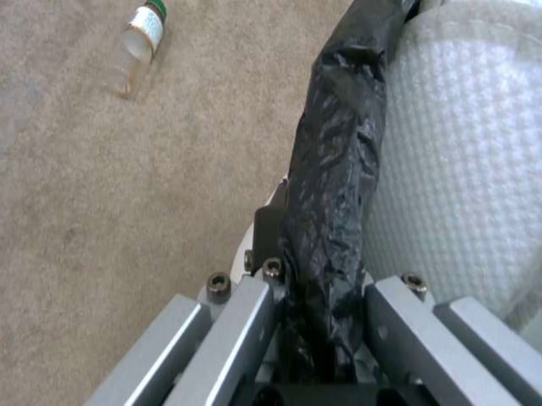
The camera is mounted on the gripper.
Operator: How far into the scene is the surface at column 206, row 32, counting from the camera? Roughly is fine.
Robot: ~57 cm.
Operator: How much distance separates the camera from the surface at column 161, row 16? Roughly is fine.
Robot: ~50 cm.
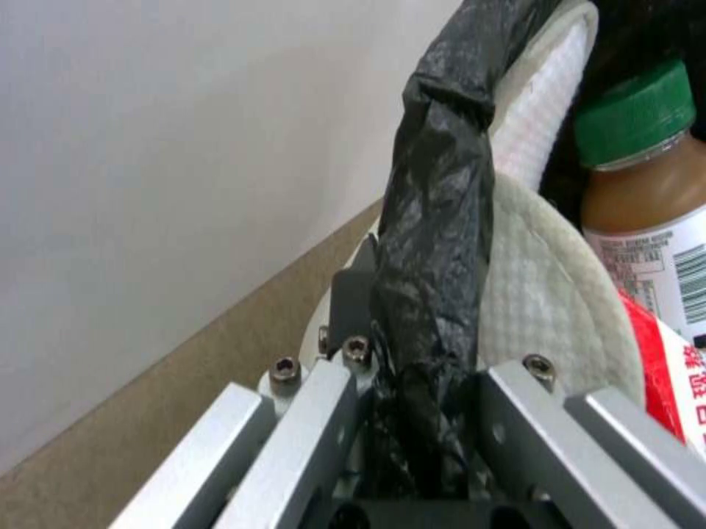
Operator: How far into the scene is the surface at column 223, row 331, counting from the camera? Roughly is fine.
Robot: ~45 cm.
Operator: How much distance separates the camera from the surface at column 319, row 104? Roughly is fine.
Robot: ~43 cm.
